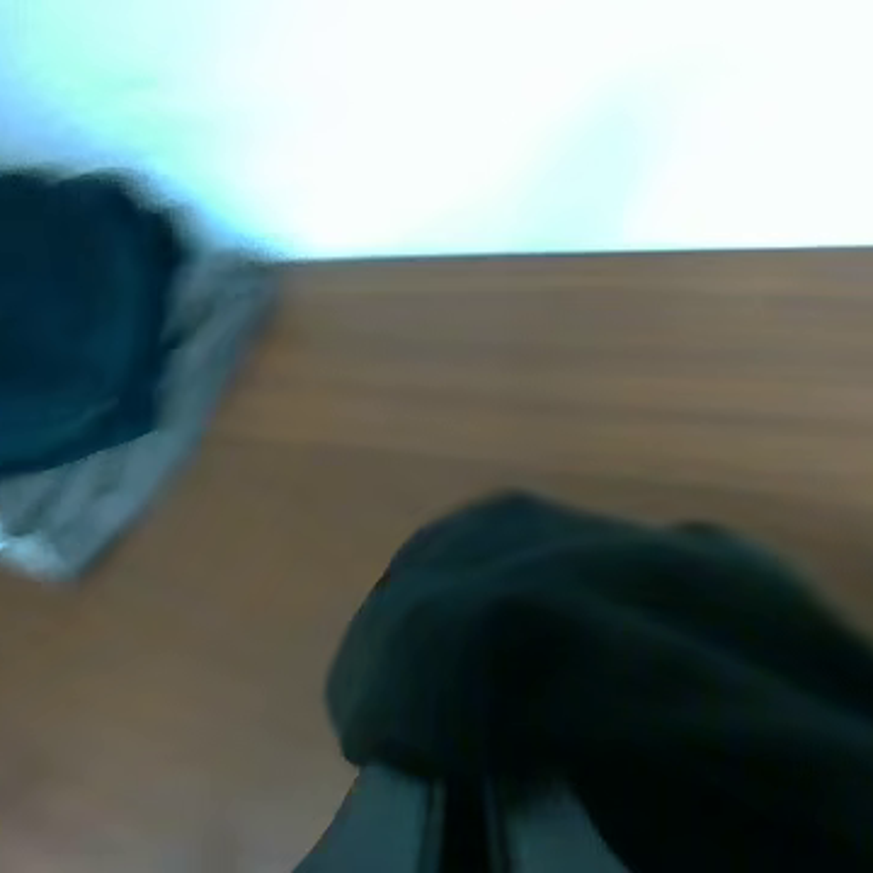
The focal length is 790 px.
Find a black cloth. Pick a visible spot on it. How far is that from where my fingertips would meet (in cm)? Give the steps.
Where the fingertips would meet: pixel (459, 723), depth ≈ 9.5 cm
Black cloth: pixel (40, 362), depth ≈ 56.0 cm
Ahead = object depth - fingertip depth = 56.0 - 9.5 = 46.5 cm
Right of the fingertips ≈ -30.1 cm
Down from the fingertips ≈ -8.6 cm
Total distance = √(ahead² + right² + down²) = √(46.5² + (-30.1)² + (-8.6)²) = 56.1 cm
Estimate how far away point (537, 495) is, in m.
0.428
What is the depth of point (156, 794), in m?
0.436
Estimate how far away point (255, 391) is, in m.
0.561
